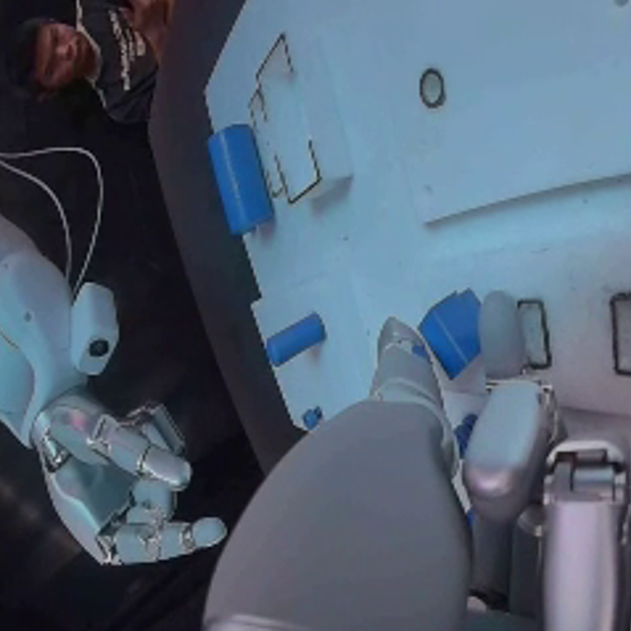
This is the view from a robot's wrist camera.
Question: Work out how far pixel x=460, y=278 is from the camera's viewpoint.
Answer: About 0.141 m

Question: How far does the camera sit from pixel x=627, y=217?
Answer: About 0.080 m

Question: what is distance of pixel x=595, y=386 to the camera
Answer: About 0.096 m

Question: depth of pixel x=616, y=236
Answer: About 0.080 m

